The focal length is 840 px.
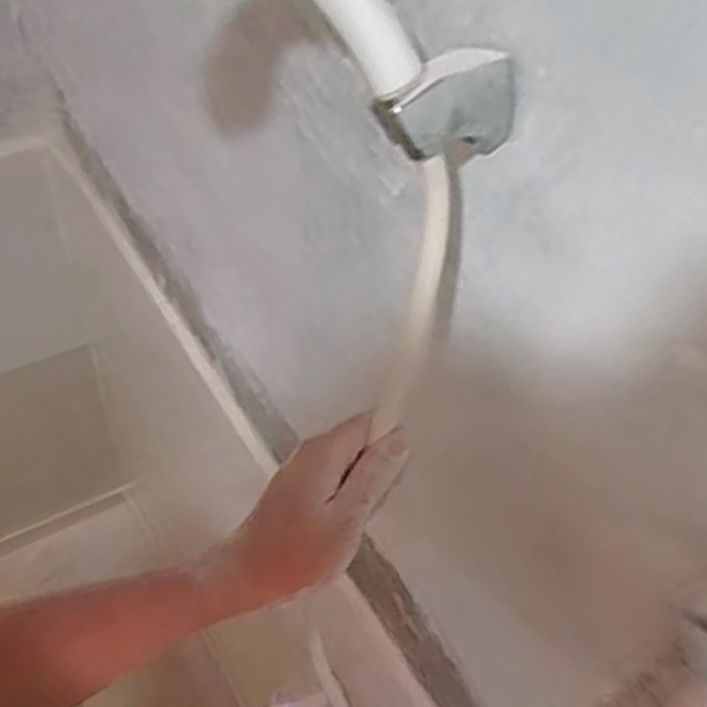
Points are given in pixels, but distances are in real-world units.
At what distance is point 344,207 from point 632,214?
233mm

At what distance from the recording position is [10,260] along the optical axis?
1.26 metres

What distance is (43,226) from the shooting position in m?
1.24

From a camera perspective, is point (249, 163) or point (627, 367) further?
point (249, 163)

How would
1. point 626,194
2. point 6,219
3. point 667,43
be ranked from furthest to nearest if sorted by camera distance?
point 6,219 > point 626,194 > point 667,43

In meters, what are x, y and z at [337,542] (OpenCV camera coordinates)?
(-0.009, 0.105, 0.456)

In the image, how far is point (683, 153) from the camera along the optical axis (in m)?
0.33

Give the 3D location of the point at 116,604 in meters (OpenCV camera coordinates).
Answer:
(-0.130, 0.138, 0.438)

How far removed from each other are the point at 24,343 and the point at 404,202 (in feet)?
3.38

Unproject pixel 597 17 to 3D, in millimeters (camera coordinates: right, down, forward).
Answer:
(90, -124, 338)

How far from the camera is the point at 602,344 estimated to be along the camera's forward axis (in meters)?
0.41

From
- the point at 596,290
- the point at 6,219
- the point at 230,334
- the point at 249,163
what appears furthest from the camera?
the point at 6,219

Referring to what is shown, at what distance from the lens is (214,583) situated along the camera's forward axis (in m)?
0.45

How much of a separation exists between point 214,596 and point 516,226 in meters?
0.25

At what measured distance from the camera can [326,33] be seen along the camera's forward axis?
0.49 metres

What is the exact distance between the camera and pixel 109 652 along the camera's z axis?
43.6cm

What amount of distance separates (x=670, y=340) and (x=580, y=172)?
0.264 ft

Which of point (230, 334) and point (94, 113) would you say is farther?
point (94, 113)

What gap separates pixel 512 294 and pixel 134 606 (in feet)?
0.86

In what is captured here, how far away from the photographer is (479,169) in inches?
16.85

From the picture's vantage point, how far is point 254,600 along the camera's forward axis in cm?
45.1

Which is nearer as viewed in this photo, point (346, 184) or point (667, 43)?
point (667, 43)

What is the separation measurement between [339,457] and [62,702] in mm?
205
